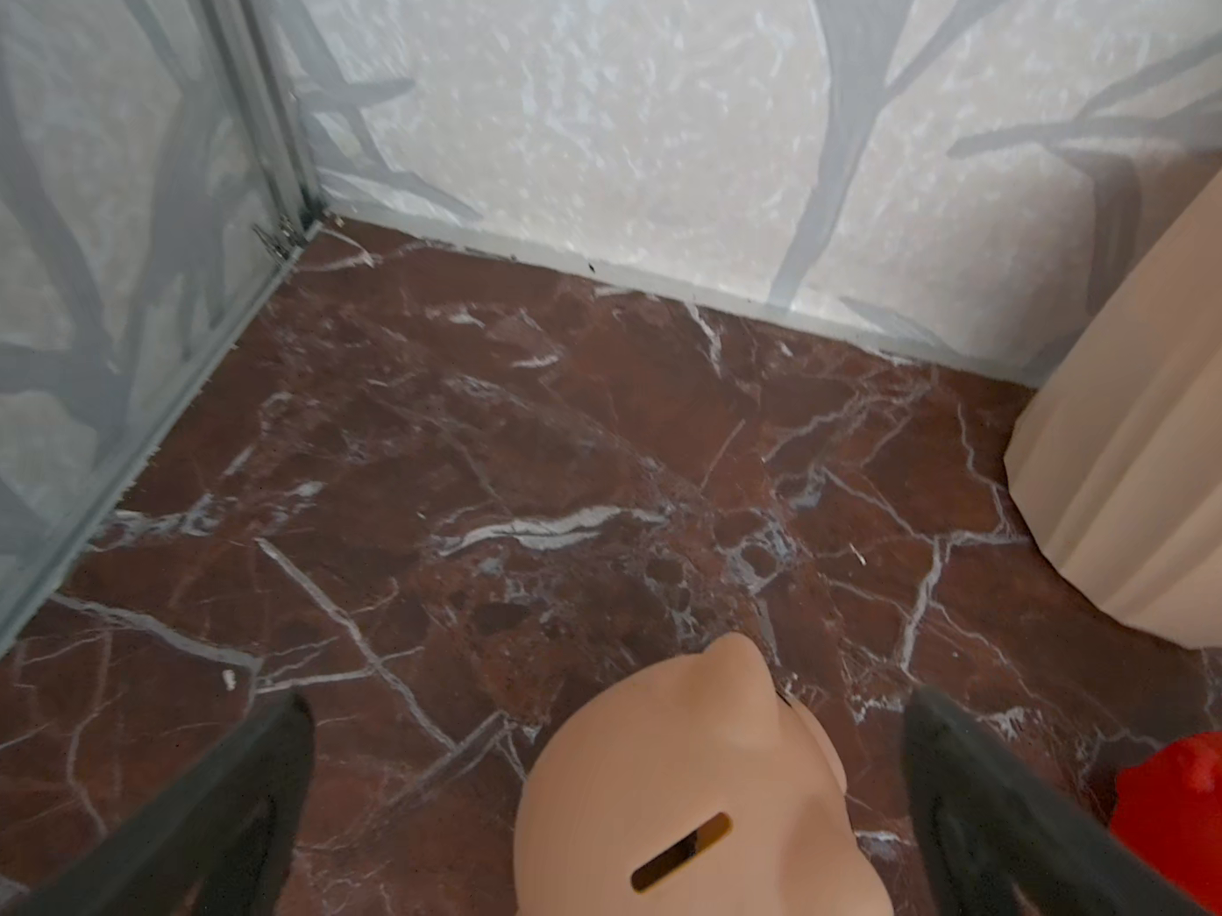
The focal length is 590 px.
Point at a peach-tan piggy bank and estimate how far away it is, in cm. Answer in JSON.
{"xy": [684, 793], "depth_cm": 17.6}
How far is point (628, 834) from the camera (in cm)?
17.1
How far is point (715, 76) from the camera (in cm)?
35.6
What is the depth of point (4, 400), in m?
0.303
